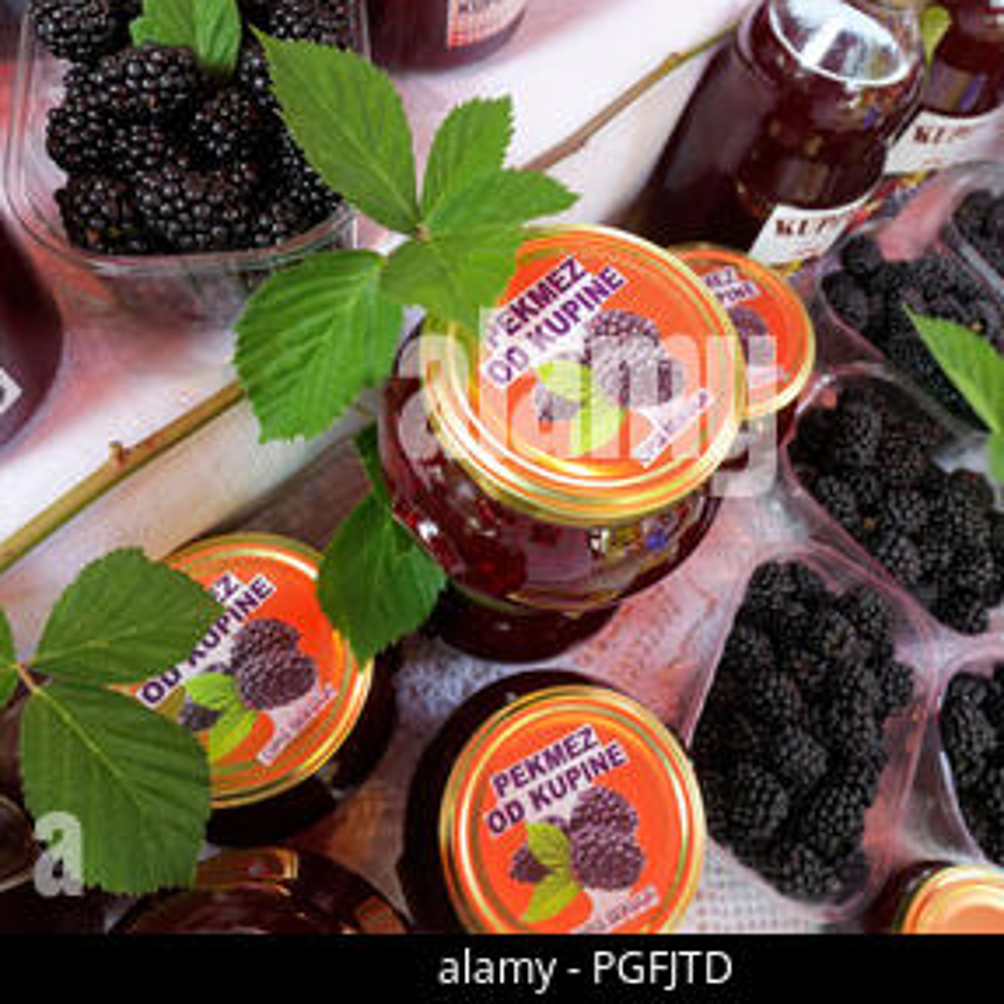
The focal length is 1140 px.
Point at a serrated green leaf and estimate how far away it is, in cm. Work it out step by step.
Location: (117, 785)
Edges: (40, 687), (190, 879)
Apparent span = sqrt((190 - 40)**2 + (879 - 687)**2) = 244 px
Actual span ~ 5.7 cm
Distance = focal length * actual span / apparent span = 1140 * 5.7 / 244 = 26.6 cm
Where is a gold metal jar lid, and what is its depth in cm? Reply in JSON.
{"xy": [970, 904], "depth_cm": 40.7}
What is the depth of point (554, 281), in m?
0.305
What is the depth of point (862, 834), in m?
0.428
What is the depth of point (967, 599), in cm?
47.5
